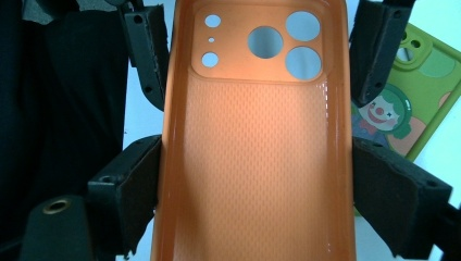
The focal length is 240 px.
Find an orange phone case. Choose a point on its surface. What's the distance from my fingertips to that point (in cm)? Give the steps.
Where the fingertips would meet: pixel (249, 144), depth ≈ 11.2 cm
Orange phone case: pixel (254, 182), depth ≈ 8.6 cm
Ahead = object depth − fingertip depth = 8.6 − 11.2 = -2.6 cm
Right of the fingertips ≈ 0.0 cm
Down from the fingertips ≈ 1.2 cm
Straight-line distance = √(ahead² + right² + down²) = √((-2.6)² + 0.0² + 1.2²) = 2.9 cm
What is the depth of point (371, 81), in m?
0.100
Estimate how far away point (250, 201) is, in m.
0.084
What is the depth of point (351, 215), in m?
0.078
